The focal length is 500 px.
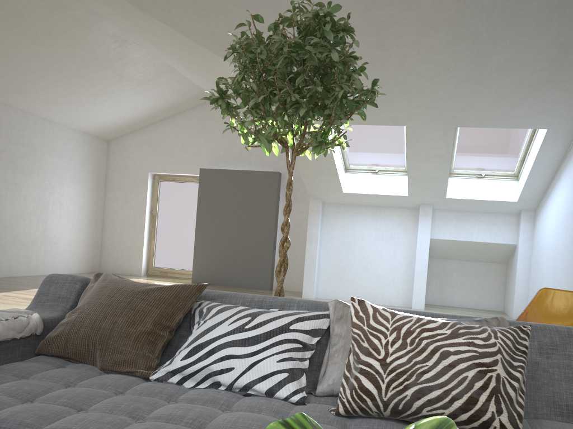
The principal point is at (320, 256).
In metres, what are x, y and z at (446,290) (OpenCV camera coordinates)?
(2.28, 0.63, 8.98)

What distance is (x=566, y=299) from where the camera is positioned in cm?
361

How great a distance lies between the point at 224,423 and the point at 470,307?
8138 millimetres

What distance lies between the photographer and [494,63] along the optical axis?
503 centimetres

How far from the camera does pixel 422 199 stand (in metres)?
7.93

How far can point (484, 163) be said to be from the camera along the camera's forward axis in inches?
292

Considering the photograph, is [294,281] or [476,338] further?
[294,281]

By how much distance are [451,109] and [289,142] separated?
4.09m

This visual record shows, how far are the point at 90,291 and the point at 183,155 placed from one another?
8629 millimetres

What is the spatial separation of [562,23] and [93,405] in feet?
15.9

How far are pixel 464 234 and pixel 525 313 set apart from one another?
4.62m

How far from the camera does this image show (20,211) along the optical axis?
835 cm

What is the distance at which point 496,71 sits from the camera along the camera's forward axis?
5124 mm

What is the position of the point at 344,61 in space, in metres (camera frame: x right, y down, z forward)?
(0.11, -0.95, 2.42)

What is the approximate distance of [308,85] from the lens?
2303 mm

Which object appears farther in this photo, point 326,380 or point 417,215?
point 417,215

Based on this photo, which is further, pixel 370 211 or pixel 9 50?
pixel 370 211

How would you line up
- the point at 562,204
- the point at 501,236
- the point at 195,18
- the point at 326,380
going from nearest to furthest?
the point at 326,380, the point at 195,18, the point at 562,204, the point at 501,236

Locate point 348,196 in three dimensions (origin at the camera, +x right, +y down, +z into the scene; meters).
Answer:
(0.46, -0.98, 8.23)

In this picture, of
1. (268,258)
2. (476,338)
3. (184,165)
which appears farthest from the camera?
(184,165)

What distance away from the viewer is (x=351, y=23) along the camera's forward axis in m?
4.81

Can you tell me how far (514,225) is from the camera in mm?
7936

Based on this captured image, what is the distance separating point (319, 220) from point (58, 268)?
16.5 ft
